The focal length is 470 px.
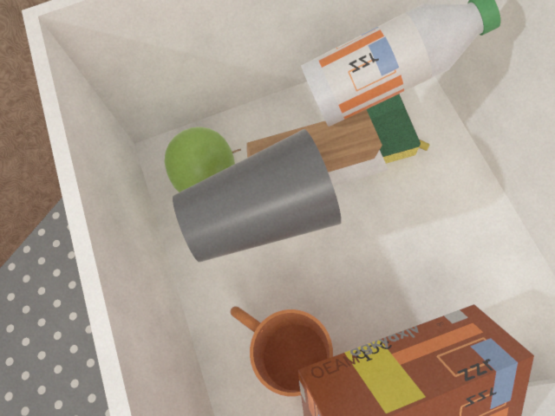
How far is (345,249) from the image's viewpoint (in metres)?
0.516

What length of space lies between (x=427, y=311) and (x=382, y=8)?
33.2 cm

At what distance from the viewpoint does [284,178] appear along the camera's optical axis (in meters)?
0.338

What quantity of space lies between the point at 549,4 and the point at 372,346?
11.83 inches

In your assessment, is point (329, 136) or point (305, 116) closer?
point (329, 136)

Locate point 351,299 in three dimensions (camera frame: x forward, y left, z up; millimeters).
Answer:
(497, -78, -97)

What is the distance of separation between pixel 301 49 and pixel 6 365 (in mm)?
471

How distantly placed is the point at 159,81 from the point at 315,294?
28.0 cm

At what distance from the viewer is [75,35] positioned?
409 millimetres

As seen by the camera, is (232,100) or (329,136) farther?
(232,100)

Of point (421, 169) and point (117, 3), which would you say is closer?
point (117, 3)

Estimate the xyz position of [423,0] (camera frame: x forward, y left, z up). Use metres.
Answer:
(0.534, -0.166, 0.235)

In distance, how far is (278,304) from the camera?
0.501 metres

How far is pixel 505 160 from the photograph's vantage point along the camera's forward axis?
0.501 metres

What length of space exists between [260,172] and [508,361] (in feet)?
0.762

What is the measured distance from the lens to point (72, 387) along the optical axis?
0.490 metres

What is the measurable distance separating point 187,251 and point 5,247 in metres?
0.488

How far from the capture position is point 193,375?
44.6 centimetres

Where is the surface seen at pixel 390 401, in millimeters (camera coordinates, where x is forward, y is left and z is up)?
(333, -80, -137)

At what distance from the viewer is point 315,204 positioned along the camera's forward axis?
1.116 ft

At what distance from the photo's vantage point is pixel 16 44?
64.4 cm
